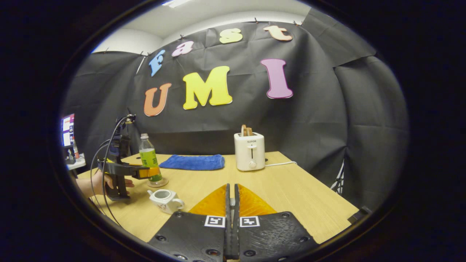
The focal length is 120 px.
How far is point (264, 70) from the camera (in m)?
0.594
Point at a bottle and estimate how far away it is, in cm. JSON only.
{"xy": [157, 181], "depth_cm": 32.2}
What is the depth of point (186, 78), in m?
0.729
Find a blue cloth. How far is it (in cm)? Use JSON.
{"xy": [209, 162], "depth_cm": 57.2}
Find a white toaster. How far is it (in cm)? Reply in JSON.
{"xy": [249, 148], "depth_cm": 46.1}
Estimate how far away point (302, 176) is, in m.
0.348
